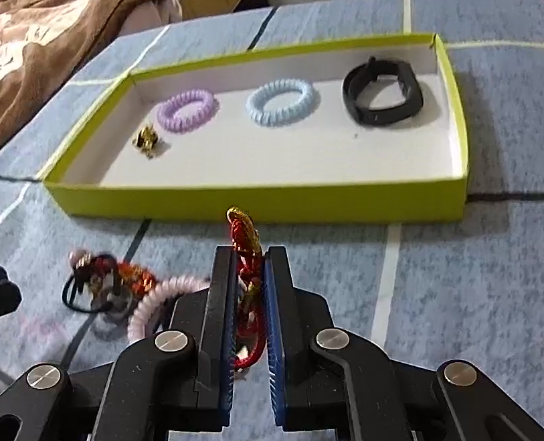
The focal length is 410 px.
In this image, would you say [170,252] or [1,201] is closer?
[170,252]

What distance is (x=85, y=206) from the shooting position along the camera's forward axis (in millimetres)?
268

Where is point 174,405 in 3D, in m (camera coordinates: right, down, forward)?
(-0.016, 0.033, 0.066)

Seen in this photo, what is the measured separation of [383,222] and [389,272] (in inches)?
1.19

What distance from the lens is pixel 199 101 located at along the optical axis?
34.1cm

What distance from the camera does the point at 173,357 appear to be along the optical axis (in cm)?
7.3

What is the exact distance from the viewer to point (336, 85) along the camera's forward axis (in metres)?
0.30

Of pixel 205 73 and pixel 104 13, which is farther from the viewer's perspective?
pixel 104 13

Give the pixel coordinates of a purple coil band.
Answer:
(187, 109)

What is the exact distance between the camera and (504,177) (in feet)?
0.68

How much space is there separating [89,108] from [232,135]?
20.1cm

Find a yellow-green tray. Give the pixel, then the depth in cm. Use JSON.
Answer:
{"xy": [249, 200], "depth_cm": 21.9}

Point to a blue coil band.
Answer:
[280, 103]

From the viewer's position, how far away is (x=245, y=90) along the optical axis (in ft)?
1.10

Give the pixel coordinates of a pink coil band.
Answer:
(156, 303)

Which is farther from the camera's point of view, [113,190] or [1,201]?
[1,201]

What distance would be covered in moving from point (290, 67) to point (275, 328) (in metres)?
0.27

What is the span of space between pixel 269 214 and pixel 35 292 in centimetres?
16.9

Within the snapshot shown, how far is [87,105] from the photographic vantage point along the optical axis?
403mm

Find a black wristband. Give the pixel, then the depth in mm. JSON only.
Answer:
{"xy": [383, 89], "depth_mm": 285}

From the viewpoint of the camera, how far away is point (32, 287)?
0.824 feet

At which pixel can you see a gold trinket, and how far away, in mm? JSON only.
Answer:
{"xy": [149, 141], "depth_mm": 305}

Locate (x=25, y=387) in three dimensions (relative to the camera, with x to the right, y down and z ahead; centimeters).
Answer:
(-4.3, 3.2, 6.0)
